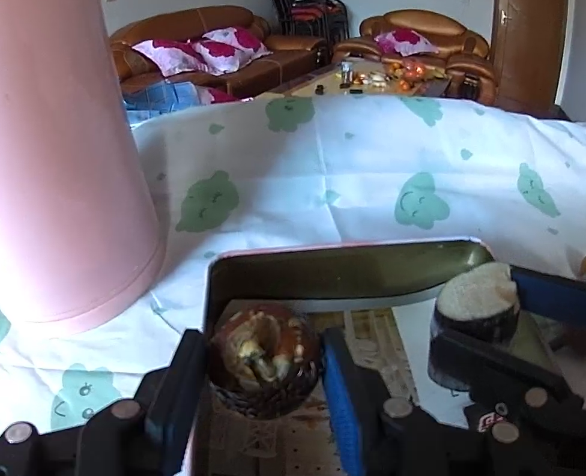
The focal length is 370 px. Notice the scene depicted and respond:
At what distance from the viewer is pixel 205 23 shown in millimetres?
2608

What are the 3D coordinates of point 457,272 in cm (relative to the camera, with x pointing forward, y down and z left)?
(19.2, 1.9, -9.3)

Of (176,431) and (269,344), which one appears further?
(269,344)

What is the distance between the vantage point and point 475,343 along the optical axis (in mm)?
109

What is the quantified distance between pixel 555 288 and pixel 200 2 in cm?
358.3

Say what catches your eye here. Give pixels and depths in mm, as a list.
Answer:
- open rectangular metal tin (333, 265): 189 mm
- tall pink plastic kettle (21, 123): 130 mm
- bench (381, 189): 301 mm

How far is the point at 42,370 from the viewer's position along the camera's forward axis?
0.165 m

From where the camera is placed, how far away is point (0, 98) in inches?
4.62

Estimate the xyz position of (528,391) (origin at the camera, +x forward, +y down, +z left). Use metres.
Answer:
(0.081, 0.042, -0.068)

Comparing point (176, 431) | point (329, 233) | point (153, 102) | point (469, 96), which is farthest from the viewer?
point (469, 96)

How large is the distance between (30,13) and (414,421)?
0.205 meters

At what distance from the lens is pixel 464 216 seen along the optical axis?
28.1 cm

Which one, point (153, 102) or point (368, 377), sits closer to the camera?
point (368, 377)

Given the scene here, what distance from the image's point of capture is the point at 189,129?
303 mm

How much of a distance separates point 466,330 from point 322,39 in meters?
3.620

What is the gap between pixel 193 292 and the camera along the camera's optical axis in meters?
0.220

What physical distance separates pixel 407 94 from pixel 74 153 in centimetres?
175.2

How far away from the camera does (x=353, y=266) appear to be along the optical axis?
0.627 feet
